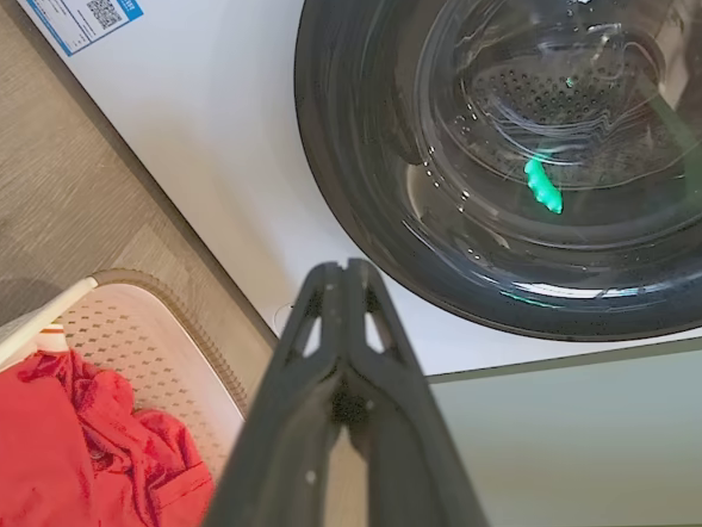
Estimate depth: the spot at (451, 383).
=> 78.4 cm.
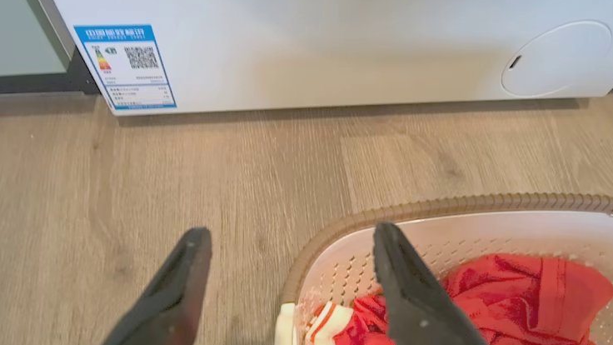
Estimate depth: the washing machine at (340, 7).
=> 36.1 cm.
